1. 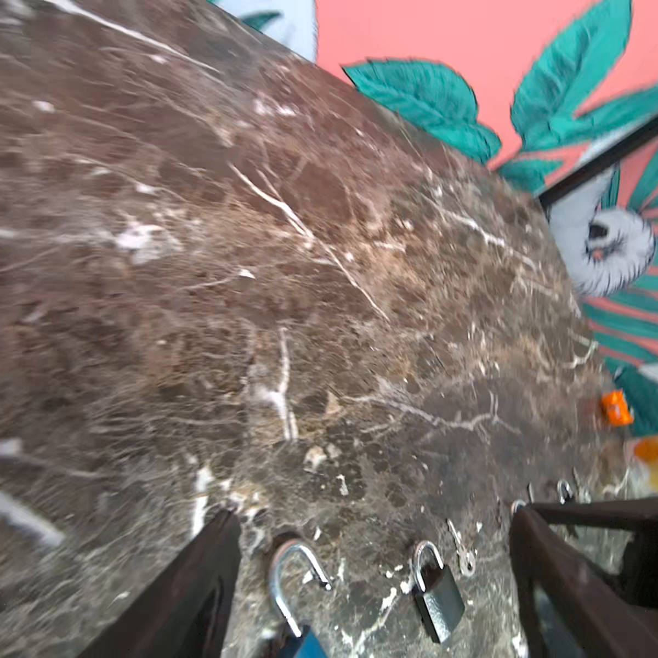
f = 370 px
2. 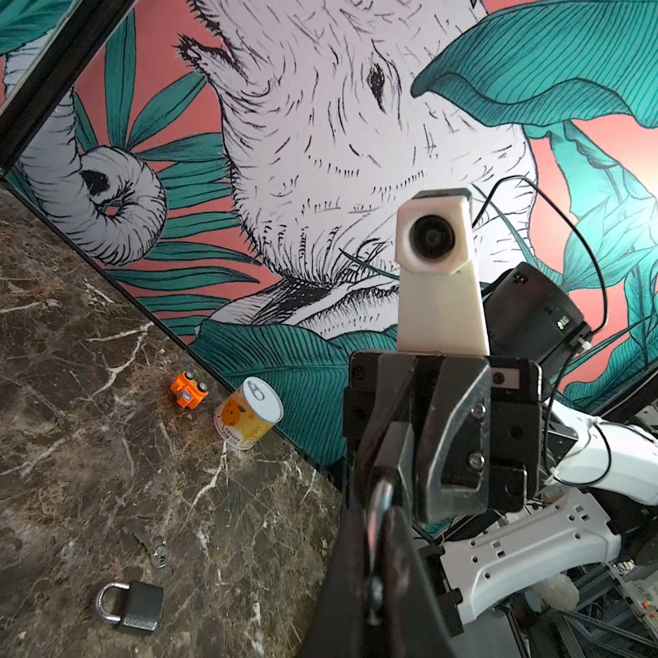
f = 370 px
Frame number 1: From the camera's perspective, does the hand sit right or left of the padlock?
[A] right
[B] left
B
